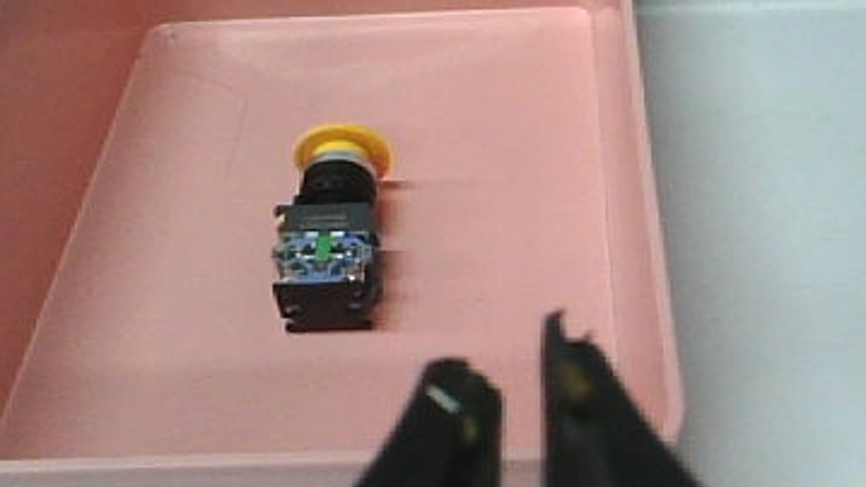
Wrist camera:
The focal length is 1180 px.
Input: Is the gripper going to be short of the pink bin @ (49, 403) even after moving 20 in in the direction it points?
A. Yes B. No
Output: B
Input: Which way is the pink bin @ (49, 403) from the gripper, left or right?
A. right B. left
Output: B
